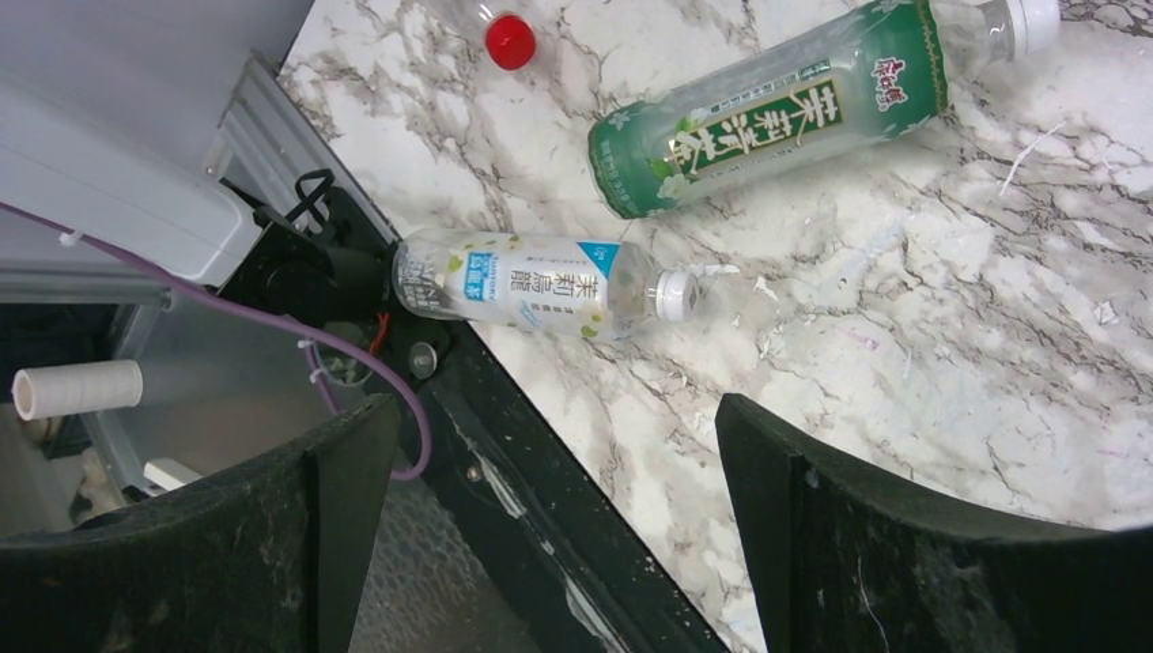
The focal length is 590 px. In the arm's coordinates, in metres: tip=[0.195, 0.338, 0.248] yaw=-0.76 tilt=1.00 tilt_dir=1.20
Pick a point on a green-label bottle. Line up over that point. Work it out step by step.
Green-label bottle: at (846, 87)
Where the gripper would land: (767, 362)
Error right in the picture: about 0.053 m
Error up in the picture: about 0.130 m
Picture right, in the arm's axes = (cos(yaw), sin(yaw)) = (cos(-0.76), sin(-0.76)) = (0.725, -0.689)
Picture up, in the arm's axes = (-sin(yaw), cos(yaw)) = (0.689, 0.725)
Move = error right * picture right + error up * picture up = 0.053 * (0.725, -0.689) + 0.130 * (0.689, 0.725) = (0.128, 0.058) m
New position = tip + move = (0.195, 0.338) + (0.128, 0.058) = (0.323, 0.396) m
Length of the move = sqrt(0.128^2 + 0.058^2) = 0.141 m
Lined up already (within 0.02 m)? 0.141 >= 0.02, so no
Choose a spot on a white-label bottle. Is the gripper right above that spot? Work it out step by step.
White-label bottle: at (549, 285)
Where the gripper would land: (767, 362)
Error right in the picture: about -0.111 m
Error up in the picture: about 0.048 m
Picture right, in the arm's axes = (cos(yaw), sin(yaw)) = (cos(-0.76), sin(-0.76)) = (0.725, -0.689)
Picture up, in the arm's axes = (-sin(yaw), cos(yaw)) = (0.689, 0.725)
Move = error right * picture right + error up * picture up = -0.111 * (0.725, -0.689) + 0.048 * (0.689, 0.725) = (-0.047, 0.111) m
New position = tip + move = (0.195, 0.338) + (-0.047, 0.111) = (0.148, 0.449) m
Length of the move = sqrt((-0.047)^2 + 0.111^2) = 0.121 m
Lined up (within 0.02 m)? 0.121 >= 0.02, so no
